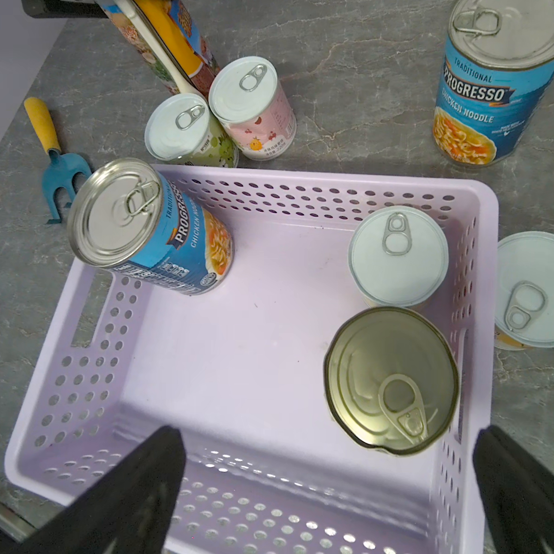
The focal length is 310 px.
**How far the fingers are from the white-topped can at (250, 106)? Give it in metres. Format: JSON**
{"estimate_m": 0.299}

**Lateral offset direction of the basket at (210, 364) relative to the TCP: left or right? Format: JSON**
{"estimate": "left"}

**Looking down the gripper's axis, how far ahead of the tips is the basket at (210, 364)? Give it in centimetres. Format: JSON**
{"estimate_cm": 17.4}

